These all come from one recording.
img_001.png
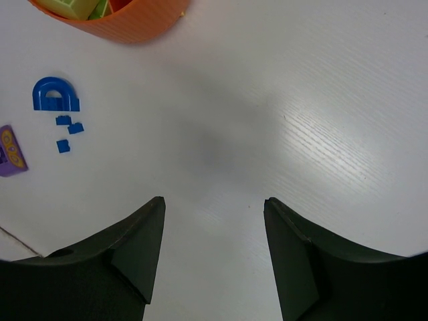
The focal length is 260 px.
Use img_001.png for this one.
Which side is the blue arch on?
left
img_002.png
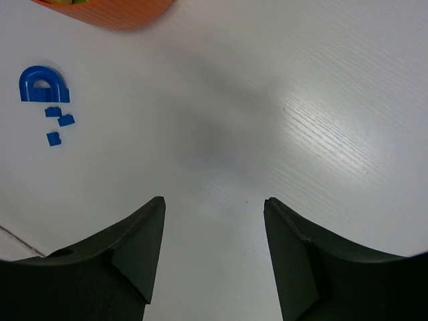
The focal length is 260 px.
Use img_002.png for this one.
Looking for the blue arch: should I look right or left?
left
